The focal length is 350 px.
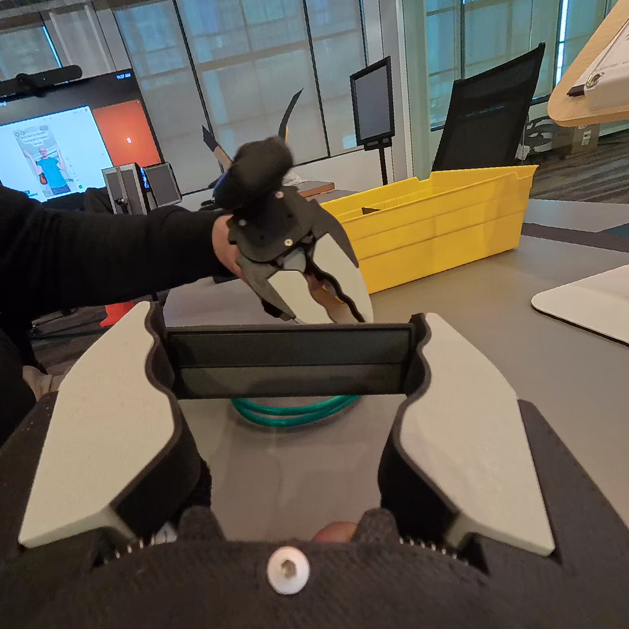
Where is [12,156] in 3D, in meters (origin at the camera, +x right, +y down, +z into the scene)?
(-2.735, -1.406, 2.982)

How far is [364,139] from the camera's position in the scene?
1860 mm

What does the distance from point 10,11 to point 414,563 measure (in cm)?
524.4

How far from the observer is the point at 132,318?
107mm

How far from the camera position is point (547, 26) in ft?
17.058

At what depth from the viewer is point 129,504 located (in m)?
0.057

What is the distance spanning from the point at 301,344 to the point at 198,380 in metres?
0.038

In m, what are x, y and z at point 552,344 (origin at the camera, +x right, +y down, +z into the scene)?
(0.188, 0.027, 0.296)

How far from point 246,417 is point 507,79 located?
1356 mm

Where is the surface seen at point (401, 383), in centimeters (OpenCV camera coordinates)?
(2.9, 2.5, 12.3)

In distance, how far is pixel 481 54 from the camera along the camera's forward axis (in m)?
5.147

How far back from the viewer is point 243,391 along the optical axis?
118 mm

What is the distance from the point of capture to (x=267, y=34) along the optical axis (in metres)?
4.519

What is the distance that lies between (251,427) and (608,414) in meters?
0.231

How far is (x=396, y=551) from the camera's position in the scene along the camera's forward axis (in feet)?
0.167

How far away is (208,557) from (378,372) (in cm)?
8.4

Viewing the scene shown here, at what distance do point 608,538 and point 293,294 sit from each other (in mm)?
253

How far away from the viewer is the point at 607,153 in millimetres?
4725
